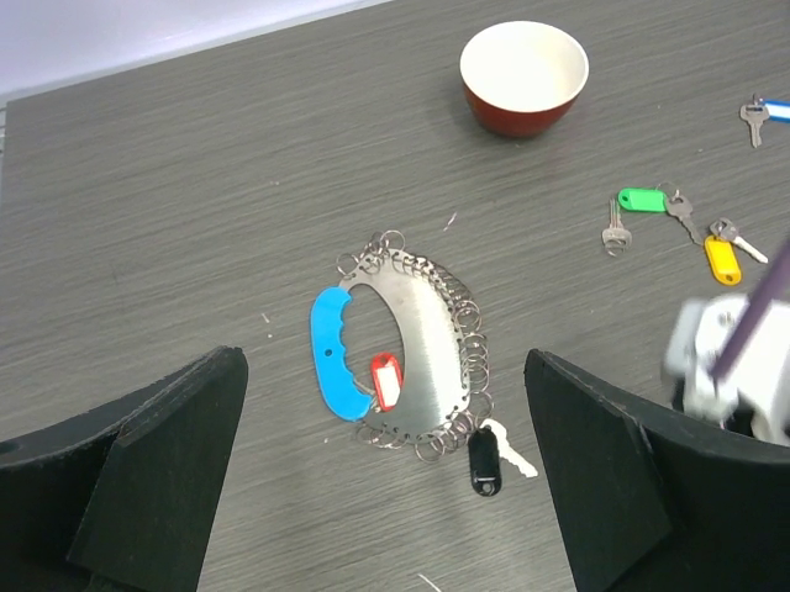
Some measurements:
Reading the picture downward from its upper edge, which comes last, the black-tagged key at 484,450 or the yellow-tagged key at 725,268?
the black-tagged key
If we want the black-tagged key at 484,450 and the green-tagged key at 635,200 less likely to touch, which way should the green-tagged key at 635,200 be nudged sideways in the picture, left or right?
right
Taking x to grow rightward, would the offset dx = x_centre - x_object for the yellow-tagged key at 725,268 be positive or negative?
negative
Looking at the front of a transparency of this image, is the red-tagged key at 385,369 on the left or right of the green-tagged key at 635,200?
left
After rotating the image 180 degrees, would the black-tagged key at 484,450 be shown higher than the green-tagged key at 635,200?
yes
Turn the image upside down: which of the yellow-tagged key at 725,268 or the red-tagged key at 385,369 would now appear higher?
the red-tagged key
